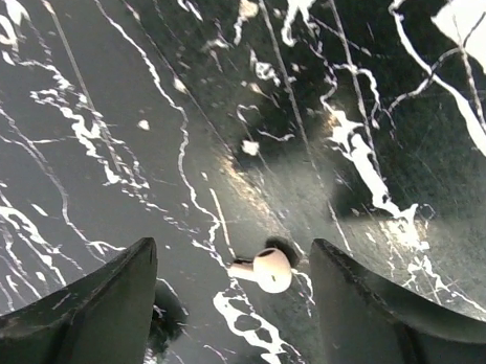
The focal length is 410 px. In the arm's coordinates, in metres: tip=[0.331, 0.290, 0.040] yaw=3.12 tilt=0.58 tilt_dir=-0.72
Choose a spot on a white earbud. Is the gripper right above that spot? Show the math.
White earbud: pixel (269, 269)
Spot straight below the gripper: (261, 212)
Error right in the picture ≈ 0.008 m
Error up in the picture ≈ -0.020 m
Picture right, in the arm's axes = (cos(yaw), sin(yaw)) = (cos(3.12), sin(3.12)) = (-1.000, 0.022)
Picture up, in the arm's axes = (-sin(yaw), cos(yaw)) = (-0.022, -1.000)
Move = error right · picture right + error up · picture up = 0.008 · (-1.000, 0.022) + (-0.020) · (-0.022, -1.000) = (-0.008, 0.020) m
New position = tip + move = (0.331, 0.290) + (-0.008, 0.020) = (0.323, 0.310) m
Distance to move = √((-0.008)² + 0.020²) = 0.022 m
Lined up (within 0.02 m)? 0.022 ≥ 0.02, so no
